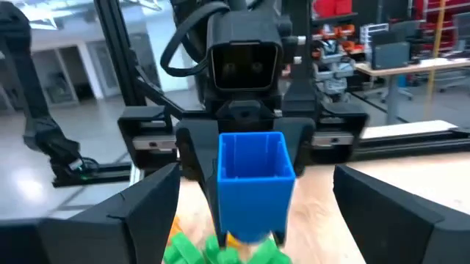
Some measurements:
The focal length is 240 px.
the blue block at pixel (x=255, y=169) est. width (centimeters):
3
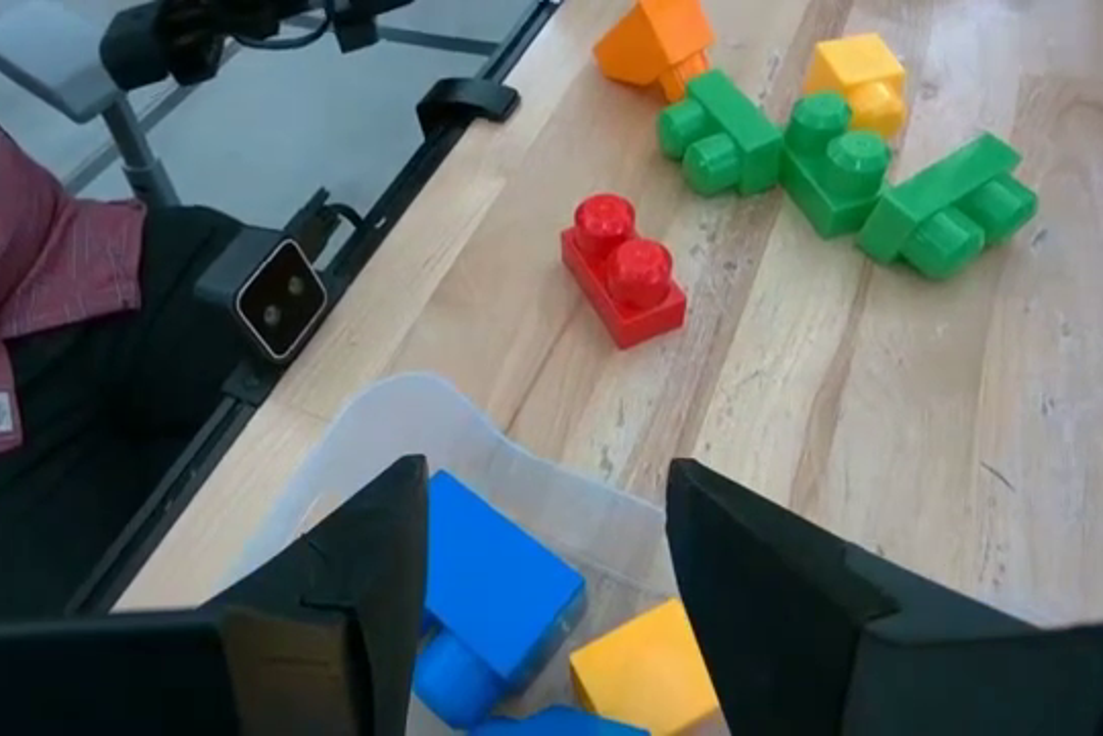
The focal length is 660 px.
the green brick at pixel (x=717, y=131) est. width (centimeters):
6
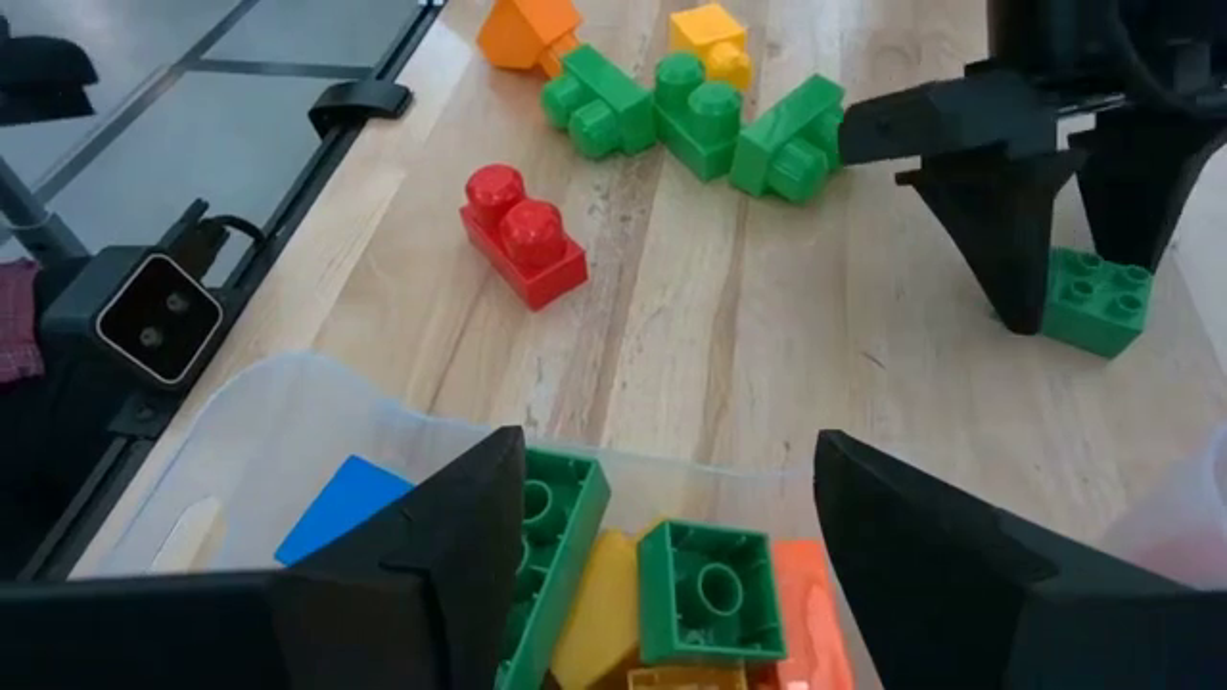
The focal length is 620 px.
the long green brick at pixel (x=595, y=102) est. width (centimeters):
4
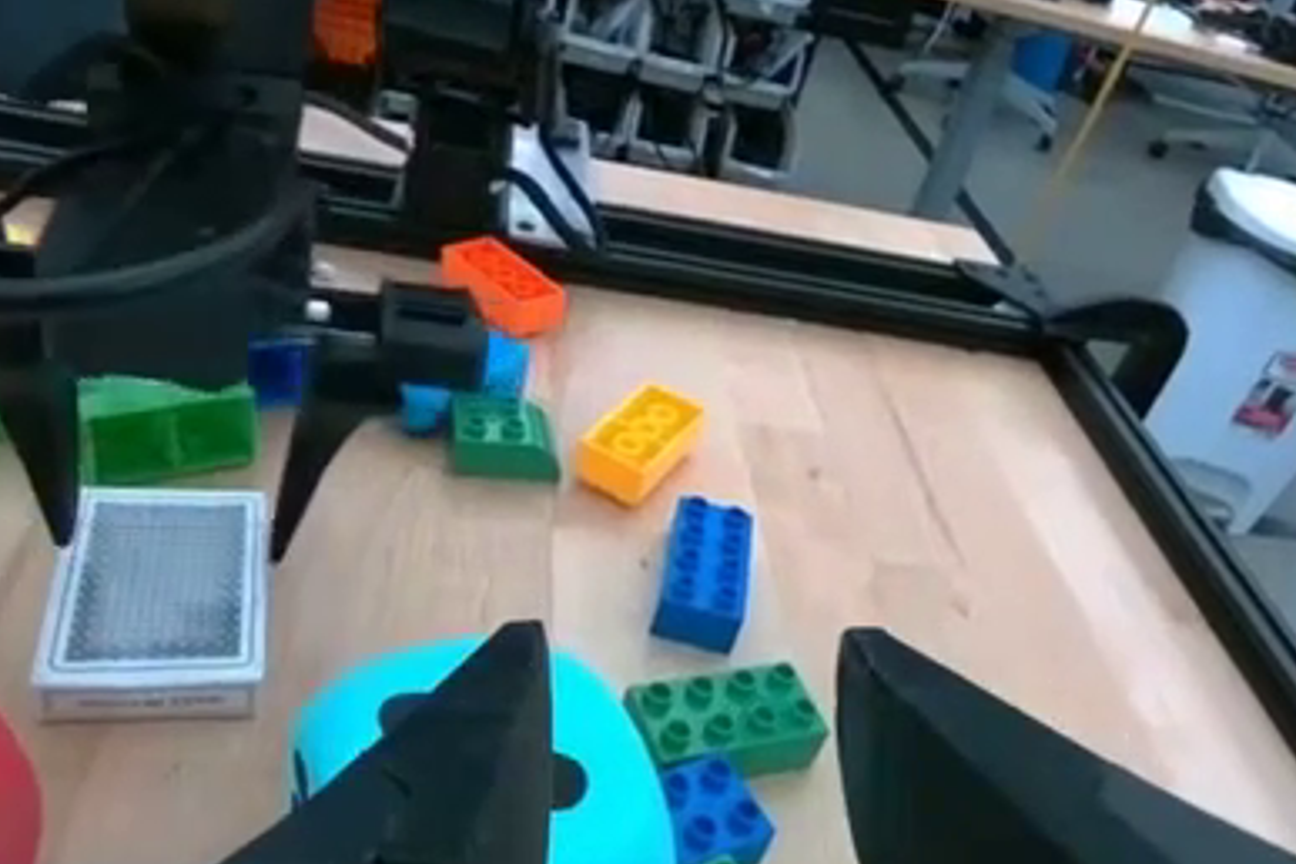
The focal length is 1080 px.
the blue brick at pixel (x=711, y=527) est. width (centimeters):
3
